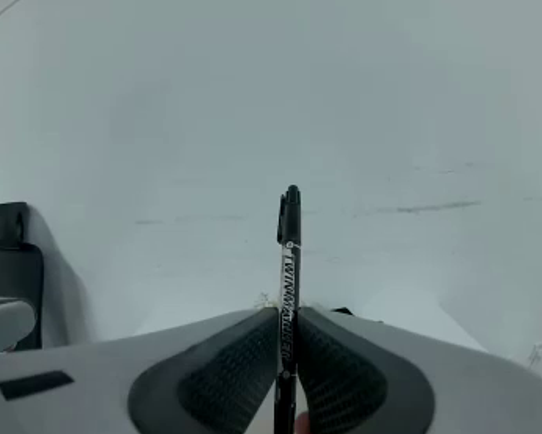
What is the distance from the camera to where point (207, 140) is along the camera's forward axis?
613 millimetres

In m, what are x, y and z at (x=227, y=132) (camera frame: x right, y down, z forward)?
(-0.118, -0.225, 0.605)

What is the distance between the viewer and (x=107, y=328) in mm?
753

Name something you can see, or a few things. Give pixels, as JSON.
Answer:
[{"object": "black pen", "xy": [287, 248]}]

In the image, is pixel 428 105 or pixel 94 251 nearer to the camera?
pixel 428 105

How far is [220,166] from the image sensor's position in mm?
622

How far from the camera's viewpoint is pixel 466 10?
1.505 feet

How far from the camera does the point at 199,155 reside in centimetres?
62.2

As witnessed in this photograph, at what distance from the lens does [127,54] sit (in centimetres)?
58.7

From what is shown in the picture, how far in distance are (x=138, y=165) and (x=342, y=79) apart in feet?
2.066

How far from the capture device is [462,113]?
53.0 centimetres

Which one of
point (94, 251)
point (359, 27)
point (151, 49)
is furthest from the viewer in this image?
point (94, 251)

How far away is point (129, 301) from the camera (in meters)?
0.721

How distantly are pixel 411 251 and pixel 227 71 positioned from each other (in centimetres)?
72.8

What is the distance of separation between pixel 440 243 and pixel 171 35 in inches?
40.32

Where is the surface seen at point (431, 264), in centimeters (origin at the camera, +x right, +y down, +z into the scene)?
(47.2, 15.0, 61.3)

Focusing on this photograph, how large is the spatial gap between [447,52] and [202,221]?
89.3 centimetres
